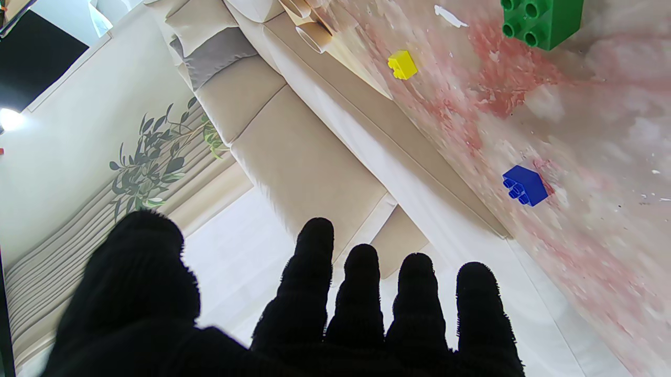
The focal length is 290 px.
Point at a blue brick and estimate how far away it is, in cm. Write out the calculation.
Pixel: (524, 185)
Edge pixels: (512, 167), (537, 204)
Size in pixels = sqrt((537 - 512)^2 + (204 - 167)^2) = 45 px
Physical size ≈ 4.3 cm
Distance from the camera = focal length * physical size / size in pixels = 290 * 4.3 / 45 = 27.7 cm
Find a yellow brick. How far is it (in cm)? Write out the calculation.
Pixel: (402, 64)
Edge pixels: (395, 53), (409, 78)
Size in pixels = sqrt((409 - 395)^2 + (78 - 53)^2) = 29 px
Physical size ≈ 3.6 cm
Distance from the camera = focal length * physical size / size in pixels = 290 * 3.6 / 29 = 36.0 cm
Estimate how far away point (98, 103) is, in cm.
85.2
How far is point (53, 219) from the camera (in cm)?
78.4
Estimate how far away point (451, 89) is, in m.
0.323
